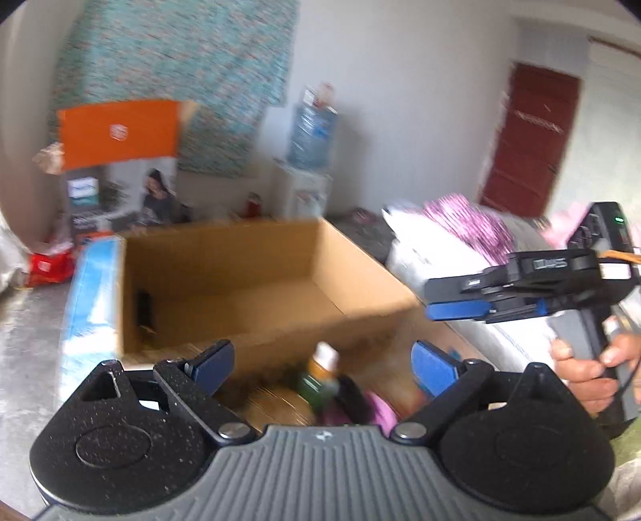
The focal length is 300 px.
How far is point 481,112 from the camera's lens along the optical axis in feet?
7.59

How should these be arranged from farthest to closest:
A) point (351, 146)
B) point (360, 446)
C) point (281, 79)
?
point (351, 146)
point (281, 79)
point (360, 446)

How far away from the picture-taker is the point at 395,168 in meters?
2.23

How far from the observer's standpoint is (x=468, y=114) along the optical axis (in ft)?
7.42

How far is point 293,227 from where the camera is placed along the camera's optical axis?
1.542 ft

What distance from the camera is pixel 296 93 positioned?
1606mm

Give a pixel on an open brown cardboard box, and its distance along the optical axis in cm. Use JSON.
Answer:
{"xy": [224, 276], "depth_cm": 44.7}

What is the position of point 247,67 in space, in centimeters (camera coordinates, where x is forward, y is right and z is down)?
(138.8, -43.0, -117.4)

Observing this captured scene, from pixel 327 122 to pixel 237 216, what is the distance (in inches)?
31.46

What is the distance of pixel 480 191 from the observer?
2.83 metres

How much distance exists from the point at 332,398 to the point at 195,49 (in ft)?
5.78

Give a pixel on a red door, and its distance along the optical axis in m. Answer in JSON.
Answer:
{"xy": [532, 140], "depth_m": 2.187}

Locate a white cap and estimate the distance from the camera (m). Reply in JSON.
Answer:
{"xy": [326, 354], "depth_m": 0.267}

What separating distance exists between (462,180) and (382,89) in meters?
1.35

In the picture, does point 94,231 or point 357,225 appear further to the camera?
point 357,225

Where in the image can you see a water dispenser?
[308,160]

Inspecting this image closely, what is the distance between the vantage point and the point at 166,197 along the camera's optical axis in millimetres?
1006

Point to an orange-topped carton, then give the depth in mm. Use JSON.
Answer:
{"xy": [120, 160], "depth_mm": 818}

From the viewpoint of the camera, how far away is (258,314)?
0.43 metres

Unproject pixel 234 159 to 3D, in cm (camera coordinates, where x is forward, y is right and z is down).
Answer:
(166.5, -53.1, -68.3)

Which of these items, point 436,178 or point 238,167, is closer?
point 238,167

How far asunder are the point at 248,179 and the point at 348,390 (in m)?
1.70
